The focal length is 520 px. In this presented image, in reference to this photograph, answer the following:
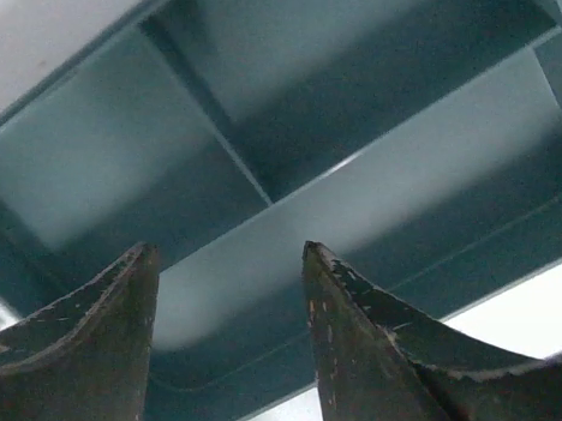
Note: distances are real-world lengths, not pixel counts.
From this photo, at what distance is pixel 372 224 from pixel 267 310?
5.9 cm

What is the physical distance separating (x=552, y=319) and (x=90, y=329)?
0.227m

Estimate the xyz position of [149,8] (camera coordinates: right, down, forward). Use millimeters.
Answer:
(-38, -58, 142)

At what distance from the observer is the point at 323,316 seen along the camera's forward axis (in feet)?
0.391

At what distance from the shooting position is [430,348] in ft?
0.256

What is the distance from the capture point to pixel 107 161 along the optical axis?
19.2 cm

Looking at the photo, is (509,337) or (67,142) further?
(509,337)

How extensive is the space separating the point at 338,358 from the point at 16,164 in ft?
0.487

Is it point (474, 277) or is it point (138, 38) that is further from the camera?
point (474, 277)

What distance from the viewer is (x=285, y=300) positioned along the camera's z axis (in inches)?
8.95

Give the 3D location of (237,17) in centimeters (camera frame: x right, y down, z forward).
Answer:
(-1.5, -6.6, 17.3)

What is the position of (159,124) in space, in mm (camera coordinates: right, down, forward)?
(-45, -32, 187)

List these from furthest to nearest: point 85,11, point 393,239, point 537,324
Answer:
point 537,324
point 393,239
point 85,11

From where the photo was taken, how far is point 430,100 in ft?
0.567

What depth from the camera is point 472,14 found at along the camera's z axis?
0.584ft

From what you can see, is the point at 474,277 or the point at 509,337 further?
the point at 509,337

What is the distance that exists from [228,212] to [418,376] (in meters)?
0.141

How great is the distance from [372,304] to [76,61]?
112 mm

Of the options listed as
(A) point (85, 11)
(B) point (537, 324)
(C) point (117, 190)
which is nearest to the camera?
(A) point (85, 11)

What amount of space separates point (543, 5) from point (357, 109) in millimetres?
64

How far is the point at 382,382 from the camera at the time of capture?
0.247 ft

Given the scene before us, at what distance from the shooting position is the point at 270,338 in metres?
0.236

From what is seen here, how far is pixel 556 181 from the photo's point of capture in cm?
21.1
